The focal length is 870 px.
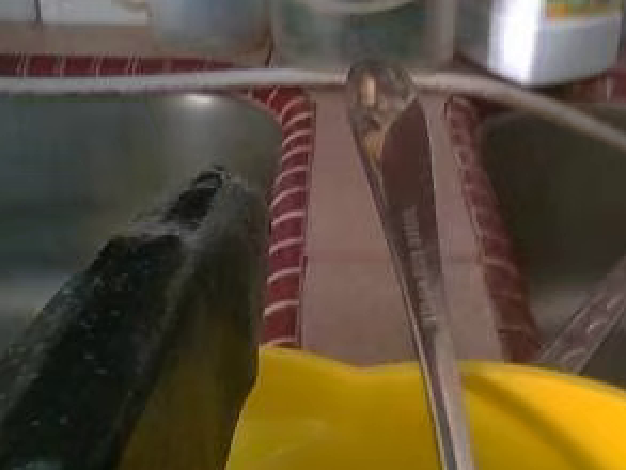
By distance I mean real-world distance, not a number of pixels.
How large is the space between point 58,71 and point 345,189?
0.674 ft

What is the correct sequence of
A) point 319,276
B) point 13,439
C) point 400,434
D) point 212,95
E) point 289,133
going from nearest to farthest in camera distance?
point 13,439 < point 400,434 < point 319,276 < point 289,133 < point 212,95

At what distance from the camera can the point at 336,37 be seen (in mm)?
417

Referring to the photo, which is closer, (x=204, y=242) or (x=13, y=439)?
(x=13, y=439)

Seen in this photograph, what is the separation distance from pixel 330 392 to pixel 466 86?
31.5 centimetres

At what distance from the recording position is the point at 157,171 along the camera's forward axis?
0.480 meters

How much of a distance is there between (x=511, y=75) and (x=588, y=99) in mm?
49

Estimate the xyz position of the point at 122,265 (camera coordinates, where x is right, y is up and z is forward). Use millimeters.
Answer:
(-16, -3, 79)

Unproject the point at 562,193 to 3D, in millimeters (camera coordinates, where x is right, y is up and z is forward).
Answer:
(140, 23, 466)

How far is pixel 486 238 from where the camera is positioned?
0.309 m

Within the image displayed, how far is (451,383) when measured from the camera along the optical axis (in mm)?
131

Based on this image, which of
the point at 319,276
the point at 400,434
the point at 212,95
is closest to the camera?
the point at 400,434

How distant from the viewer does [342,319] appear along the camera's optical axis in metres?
0.270

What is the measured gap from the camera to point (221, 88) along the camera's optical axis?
1.470 feet

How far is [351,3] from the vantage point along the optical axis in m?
0.407

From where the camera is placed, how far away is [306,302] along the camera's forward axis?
279mm

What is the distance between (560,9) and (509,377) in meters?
0.327

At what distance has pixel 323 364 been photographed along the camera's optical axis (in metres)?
0.143

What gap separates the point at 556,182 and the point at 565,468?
340mm

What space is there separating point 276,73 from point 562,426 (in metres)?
0.324

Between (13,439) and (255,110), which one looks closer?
(13,439)

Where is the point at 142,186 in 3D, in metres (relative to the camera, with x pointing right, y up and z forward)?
(-0.092, 0.027, 0.487)

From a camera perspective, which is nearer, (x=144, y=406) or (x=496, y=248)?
(x=144, y=406)
